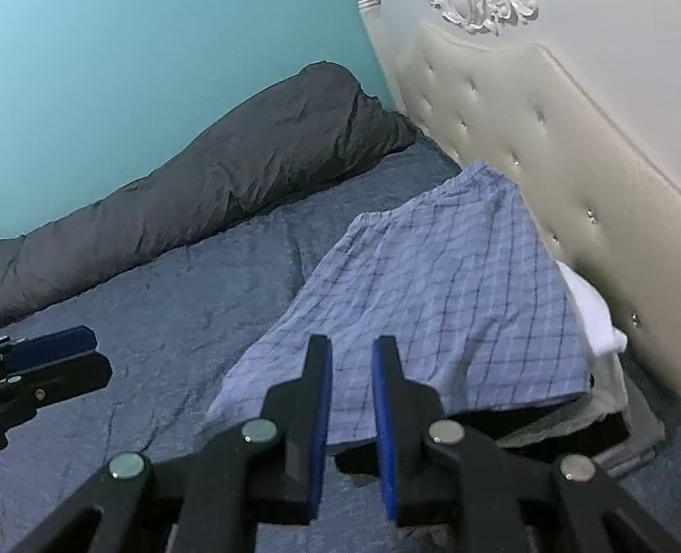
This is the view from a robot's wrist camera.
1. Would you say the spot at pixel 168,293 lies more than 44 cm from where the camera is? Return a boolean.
True
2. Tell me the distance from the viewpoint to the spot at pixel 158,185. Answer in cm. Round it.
About 114 cm
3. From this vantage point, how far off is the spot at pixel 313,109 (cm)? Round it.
About 101 cm
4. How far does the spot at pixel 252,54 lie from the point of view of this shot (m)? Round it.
About 1.16 m
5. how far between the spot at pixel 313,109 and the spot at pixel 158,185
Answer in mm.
About 498 mm
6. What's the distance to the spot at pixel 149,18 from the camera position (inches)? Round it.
About 41 in
